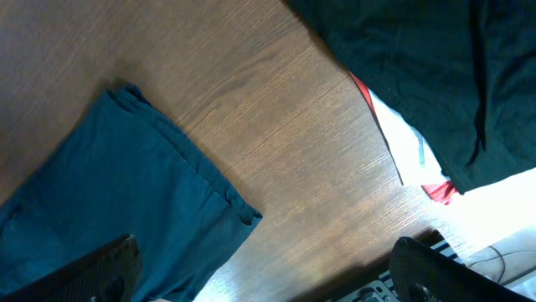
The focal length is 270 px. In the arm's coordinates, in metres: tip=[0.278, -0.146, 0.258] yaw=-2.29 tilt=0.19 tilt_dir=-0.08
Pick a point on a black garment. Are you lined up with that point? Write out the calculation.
Black garment: pixel (440, 54)
Where the gripper would land: (290, 120)
Gap right in the image ≈ 0.159 m
Gap up in the image ≈ 0.079 m
Image right, in the arm's axes = (cos(yaw), sin(yaw)) = (cos(-2.29), sin(-2.29)) = (-0.659, -0.752)
Image up, in the arm's axes = (-sin(yaw), cos(yaw)) = (0.752, -0.659)
Move = gap right · image right + gap up · image up = 0.159 · (-0.659, -0.752) + 0.079 · (0.752, -0.659) = (-0.045, -0.172) m
New position = tip + move = (0.278, -0.146) + (-0.045, -0.172) = (0.233, -0.318) m
Distance to move = √((-0.045)² + (-0.172)²) = 0.178 m
Lined up (within 0.02 m)? 0.178 ≥ 0.02, so no
